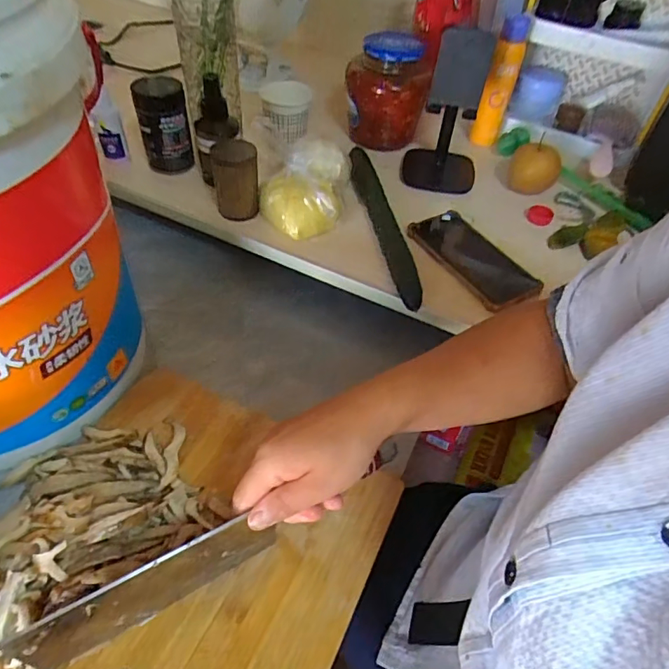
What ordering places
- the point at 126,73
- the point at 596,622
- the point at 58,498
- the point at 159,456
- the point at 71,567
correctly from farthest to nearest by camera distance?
the point at 126,73, the point at 159,456, the point at 58,498, the point at 71,567, the point at 596,622

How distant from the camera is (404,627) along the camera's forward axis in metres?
0.398

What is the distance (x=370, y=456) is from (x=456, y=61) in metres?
0.556

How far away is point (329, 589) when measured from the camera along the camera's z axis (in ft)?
1.253

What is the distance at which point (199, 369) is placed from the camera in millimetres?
548

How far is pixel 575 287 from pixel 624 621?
0.749ft

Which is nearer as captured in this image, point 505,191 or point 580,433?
point 580,433

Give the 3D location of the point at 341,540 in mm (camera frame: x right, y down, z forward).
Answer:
(6, 176, 408)

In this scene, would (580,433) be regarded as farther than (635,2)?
No

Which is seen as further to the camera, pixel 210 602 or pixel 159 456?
pixel 159 456

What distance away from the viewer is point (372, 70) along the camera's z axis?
0.712 m

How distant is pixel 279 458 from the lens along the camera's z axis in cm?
31.4

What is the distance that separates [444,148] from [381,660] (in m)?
0.658

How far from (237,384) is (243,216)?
8.85 inches

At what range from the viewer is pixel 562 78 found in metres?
0.850

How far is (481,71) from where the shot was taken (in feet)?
2.192

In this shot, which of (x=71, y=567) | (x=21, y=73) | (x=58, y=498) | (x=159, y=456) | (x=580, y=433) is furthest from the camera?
(x=159, y=456)

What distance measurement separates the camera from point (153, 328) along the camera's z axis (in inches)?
22.96

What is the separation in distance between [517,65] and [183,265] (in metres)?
0.560

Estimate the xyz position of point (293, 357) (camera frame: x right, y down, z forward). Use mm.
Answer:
(-50, 30, 593)

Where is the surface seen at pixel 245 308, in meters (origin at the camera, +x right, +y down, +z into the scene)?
(-0.114, -0.032, 0.633)

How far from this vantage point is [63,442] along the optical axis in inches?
18.17

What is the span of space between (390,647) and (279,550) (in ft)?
0.397
